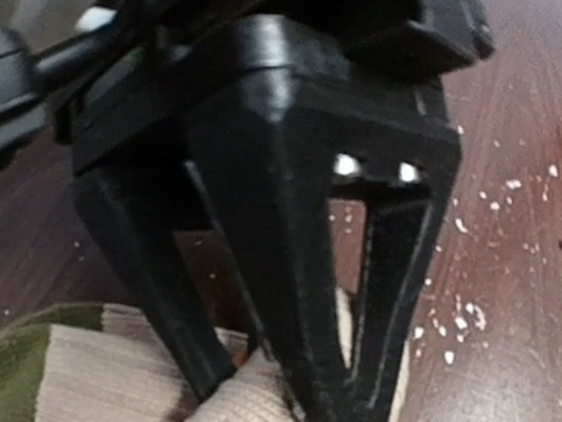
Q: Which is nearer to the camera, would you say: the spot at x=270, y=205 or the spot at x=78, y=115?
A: The spot at x=270, y=205.
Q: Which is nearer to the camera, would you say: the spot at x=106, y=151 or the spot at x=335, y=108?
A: The spot at x=335, y=108.
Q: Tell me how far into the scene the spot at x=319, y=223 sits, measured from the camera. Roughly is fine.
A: 77mm.
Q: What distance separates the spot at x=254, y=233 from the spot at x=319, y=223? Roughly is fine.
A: 10mm.
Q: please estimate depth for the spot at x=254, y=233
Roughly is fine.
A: 76mm.
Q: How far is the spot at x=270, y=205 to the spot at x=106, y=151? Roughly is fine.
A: 43mm.
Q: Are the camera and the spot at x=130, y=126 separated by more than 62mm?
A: Yes.
